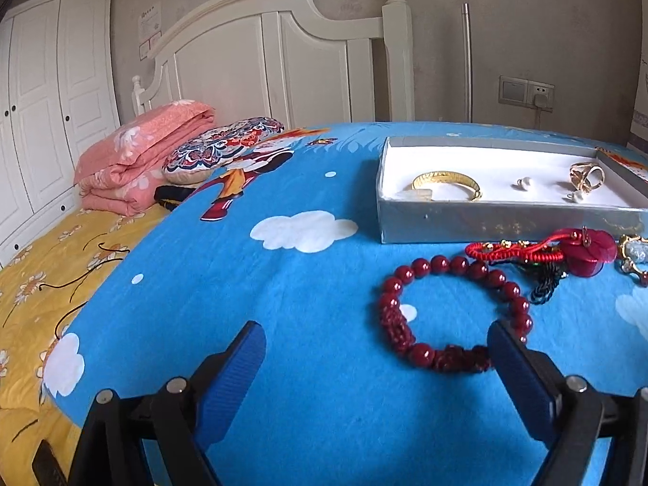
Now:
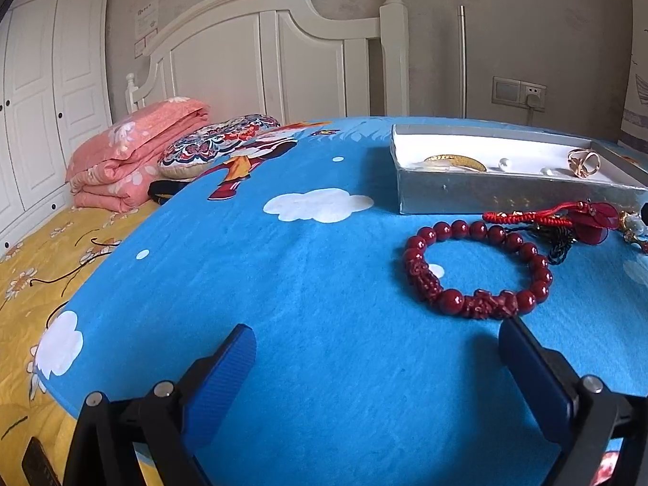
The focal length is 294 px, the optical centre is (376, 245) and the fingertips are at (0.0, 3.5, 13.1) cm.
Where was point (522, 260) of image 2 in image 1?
[502, 300]
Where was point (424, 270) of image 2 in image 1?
[396, 321]
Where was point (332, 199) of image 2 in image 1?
[317, 224]
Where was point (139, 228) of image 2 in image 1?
[137, 247]
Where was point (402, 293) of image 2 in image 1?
[371, 339]
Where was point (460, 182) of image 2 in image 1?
[444, 211]
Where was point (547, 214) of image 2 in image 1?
[535, 249]
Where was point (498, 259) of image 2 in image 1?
[476, 298]
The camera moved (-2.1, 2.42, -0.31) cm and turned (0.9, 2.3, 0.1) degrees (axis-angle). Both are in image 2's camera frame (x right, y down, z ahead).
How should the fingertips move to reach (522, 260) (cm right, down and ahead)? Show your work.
In image 1: (502, 300)
Lens distortion: large, but it has little effect on this depth
With the camera's turn undone = (502, 300) rotated by (-0.9, -2.3, -0.1) degrees = (489, 304)
Disparity in y = 304 - 260 = 44 px
Pixels from centre = 304 - 245 = 59 px
Depth = (focal length · move down - pixels from centre · move ahead) / disparity = (294 · 2.42 - 59 · (-0.31)) / 44 = (711.48 - (-18.29)) / 44 = 729.77 / 44 = 16.6 cm
Right of the camera ≈ 9.0 cm
Down from the camera ≈ 1.0 cm
From the fingertips = (right, down, depth) - fingertips = (9.0, 1.0, 16.6) - (0.0, 3.5, 13.1) = (9.0, -2.5, 3.5) cm
Would the fingertips close on that exact spot? no
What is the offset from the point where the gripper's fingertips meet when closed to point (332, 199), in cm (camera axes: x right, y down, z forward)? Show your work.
In image 1: (317, 224)
Lens distortion: small
With the camera's turn undone = (317, 224) rotated by (-0.9, -2.3, -0.1) degrees = (305, 229)
Disparity in y = 229 - 199 = 30 px
Pixels from centre = 229 - 245 = -16 px
Depth = (focal length · move down - pixels from centre · move ahead) / disparity = (294 · 2.42 - (-16) · (-0.31)) / 30 = (711.48 - 4.96) / 30 = 706.52 / 30 = 23.6 cm
Right of the camera = (x - centre x) · depth / focal length = (332 - 376) · 23.6 / 294 = -3.5 cm
Down from the camera = (y - centre y) · depth / focal length = (199 - 245) · 23.6 / 294 = -3.7 cm
From the fingertips = (right, down, depth) - fingertips = (-3.5, -3.7, 23.6) - (0.0, 3.5, 13.1) = (-3.5, -7.2, 10.5) cm
Would the fingertips close on that exact spot? no
